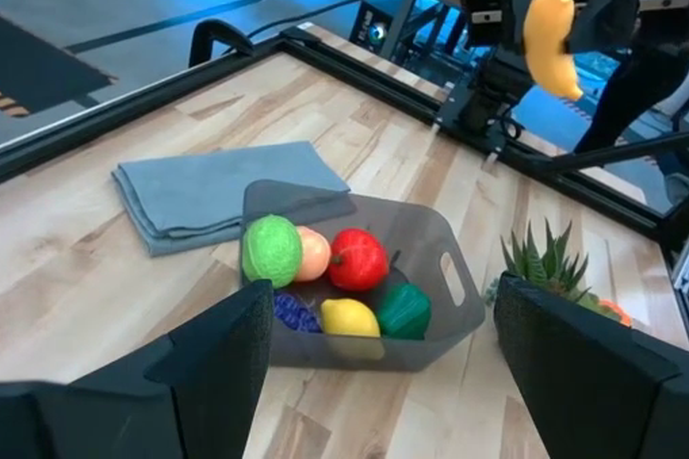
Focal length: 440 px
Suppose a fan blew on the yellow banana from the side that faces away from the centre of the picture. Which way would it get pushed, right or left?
Left.
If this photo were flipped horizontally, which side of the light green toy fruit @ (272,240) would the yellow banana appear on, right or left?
Left.
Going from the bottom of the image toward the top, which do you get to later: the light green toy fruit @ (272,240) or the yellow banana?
The yellow banana.
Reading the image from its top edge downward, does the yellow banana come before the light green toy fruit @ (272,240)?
Yes.
